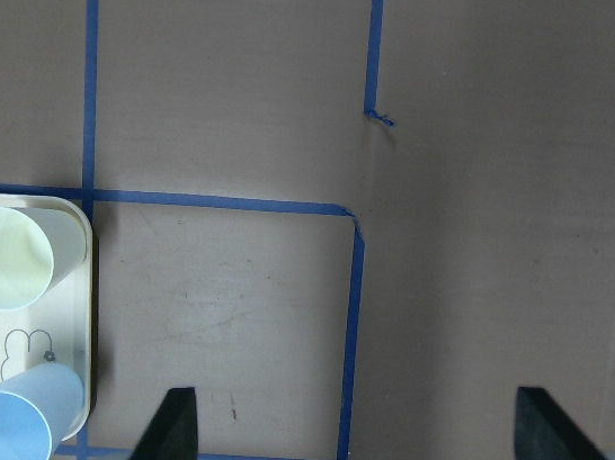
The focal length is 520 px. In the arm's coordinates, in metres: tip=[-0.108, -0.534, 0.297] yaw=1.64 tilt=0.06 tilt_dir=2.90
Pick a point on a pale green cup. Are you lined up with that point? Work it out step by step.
Pale green cup: pixel (2, 260)
Where the gripper would land: (331, 256)
Offset right in the image ≈ -0.280 m
Offset up in the image ≈ 0.005 m
Image right, in the arm's axes = (cos(yaw), sin(yaw)) = (cos(1.64), sin(1.64)) = (-0.069, 0.998)
Image up, in the arm's axes = (-sin(yaw), cos(yaw)) = (-0.998, -0.069)
Move = offset right × image right + offset up × image up = -0.280 × (-0.069, 0.998) + 0.005 × (-0.998, -0.069) = (0.014, -0.280) m
Goal = tip + move = (-0.108, -0.534) + (0.014, -0.280) = (-0.094, -0.814) m
Distance to move = √(0.014² + (-0.280)²) = 0.280 m
Lined up (within 0.02 m)? 0.280 ≥ 0.02, so no
